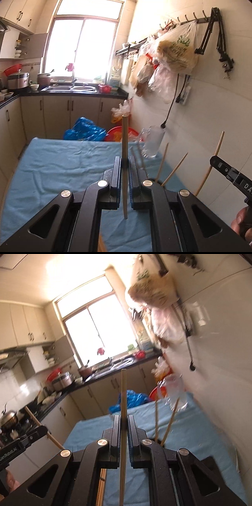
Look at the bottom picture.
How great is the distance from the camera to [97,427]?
59.6 centimetres

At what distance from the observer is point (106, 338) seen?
6.472 feet

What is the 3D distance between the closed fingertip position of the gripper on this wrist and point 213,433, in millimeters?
358

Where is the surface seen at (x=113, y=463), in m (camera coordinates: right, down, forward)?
(-0.008, 0.053, 0.062)

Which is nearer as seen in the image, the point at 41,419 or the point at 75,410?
the point at 41,419

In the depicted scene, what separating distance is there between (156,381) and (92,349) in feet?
4.359

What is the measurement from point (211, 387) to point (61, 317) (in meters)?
2.525

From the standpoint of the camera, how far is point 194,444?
289 millimetres

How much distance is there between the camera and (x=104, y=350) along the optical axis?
1782 millimetres

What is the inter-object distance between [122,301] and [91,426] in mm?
1960

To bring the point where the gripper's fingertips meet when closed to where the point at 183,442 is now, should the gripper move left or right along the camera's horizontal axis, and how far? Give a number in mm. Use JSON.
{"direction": "right", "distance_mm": 197}

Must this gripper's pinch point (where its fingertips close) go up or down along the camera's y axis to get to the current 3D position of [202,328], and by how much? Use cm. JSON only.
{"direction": "up", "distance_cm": 27.1}

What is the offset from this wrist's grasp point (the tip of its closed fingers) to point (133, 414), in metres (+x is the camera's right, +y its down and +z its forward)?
(0.042, 0.128, 0.466)

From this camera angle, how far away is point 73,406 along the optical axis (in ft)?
5.332

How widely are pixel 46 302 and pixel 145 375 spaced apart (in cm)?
238.4

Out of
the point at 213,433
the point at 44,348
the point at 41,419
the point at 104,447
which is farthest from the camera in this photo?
the point at 44,348

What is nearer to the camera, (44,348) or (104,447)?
(104,447)

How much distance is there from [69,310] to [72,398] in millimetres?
1681

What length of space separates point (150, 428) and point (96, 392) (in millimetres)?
1260

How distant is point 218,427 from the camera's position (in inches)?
17.93

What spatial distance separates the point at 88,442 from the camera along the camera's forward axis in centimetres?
49.2

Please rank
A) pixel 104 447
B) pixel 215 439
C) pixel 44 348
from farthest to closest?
pixel 44 348
pixel 215 439
pixel 104 447

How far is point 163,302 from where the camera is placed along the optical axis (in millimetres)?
446

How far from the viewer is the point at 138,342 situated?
6.077ft

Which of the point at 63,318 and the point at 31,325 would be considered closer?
the point at 31,325

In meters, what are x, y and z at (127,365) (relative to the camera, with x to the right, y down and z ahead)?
(0.016, -0.177, 1.495)

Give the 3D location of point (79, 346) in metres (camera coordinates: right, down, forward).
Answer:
(-0.854, -0.629, 2.038)
